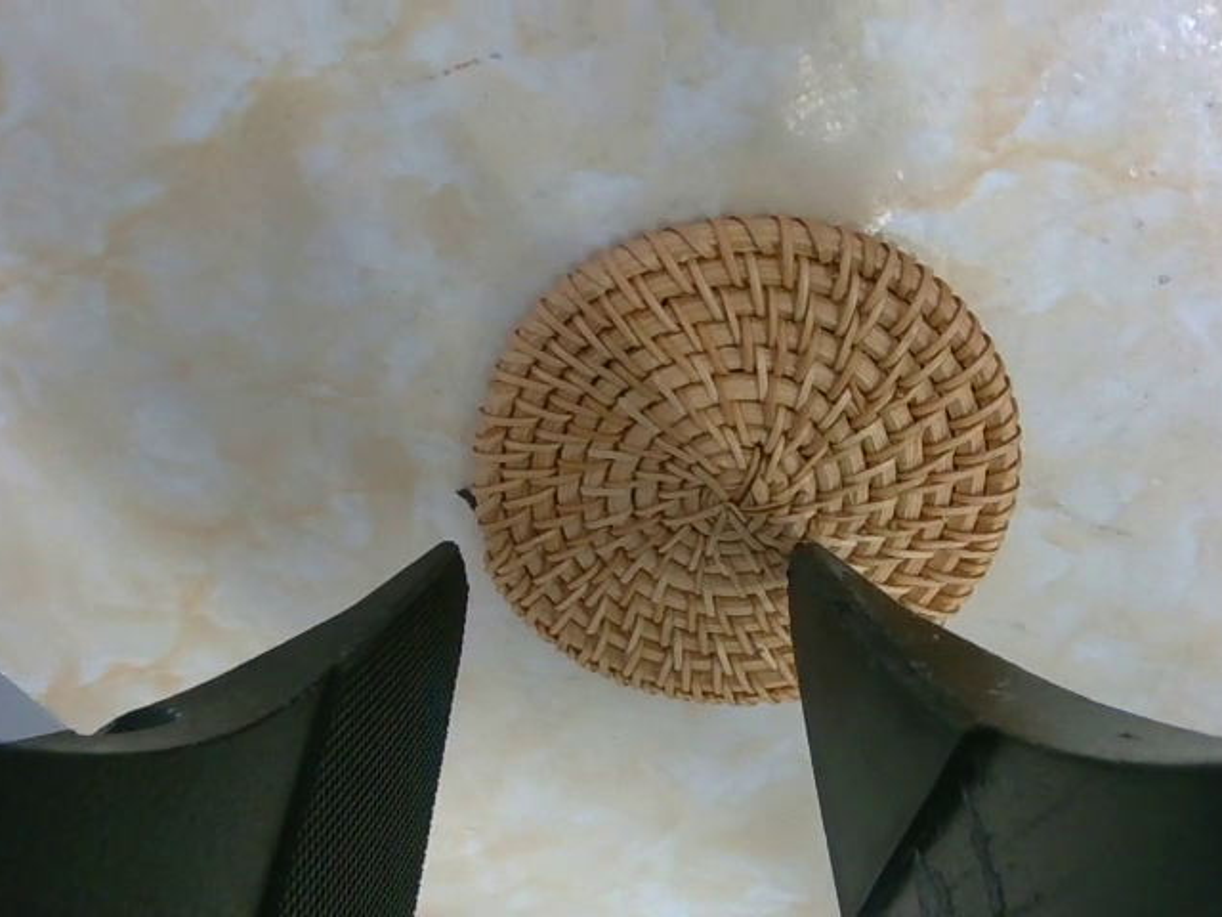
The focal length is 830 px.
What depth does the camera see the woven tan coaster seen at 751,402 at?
Depth: 14.1 cm.
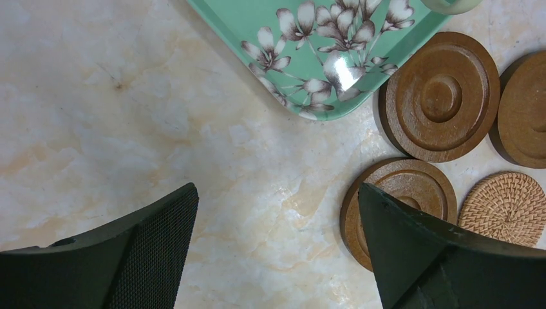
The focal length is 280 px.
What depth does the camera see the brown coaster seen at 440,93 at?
Depth: 23.8 cm.
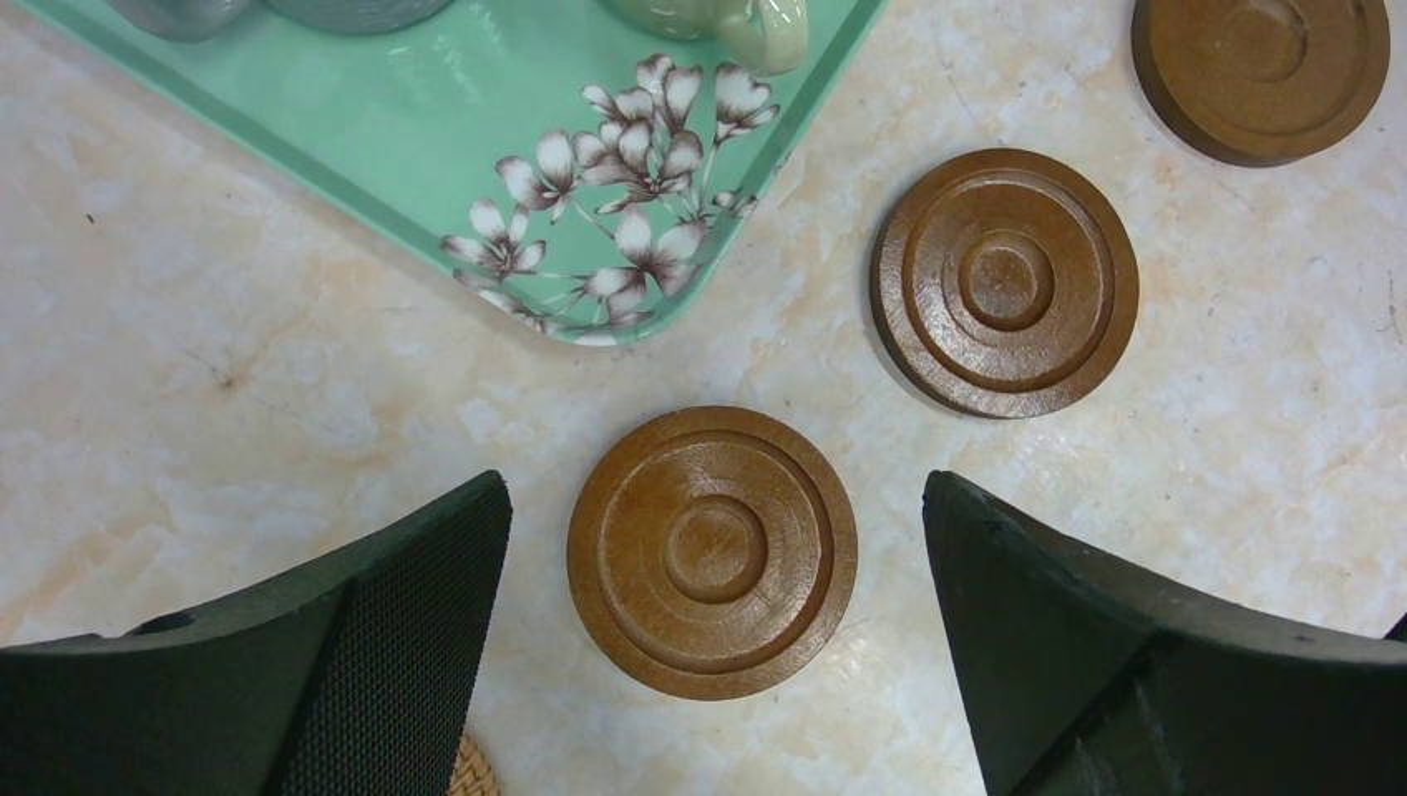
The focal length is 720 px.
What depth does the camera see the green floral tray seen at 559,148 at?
Depth: 27.9 cm.
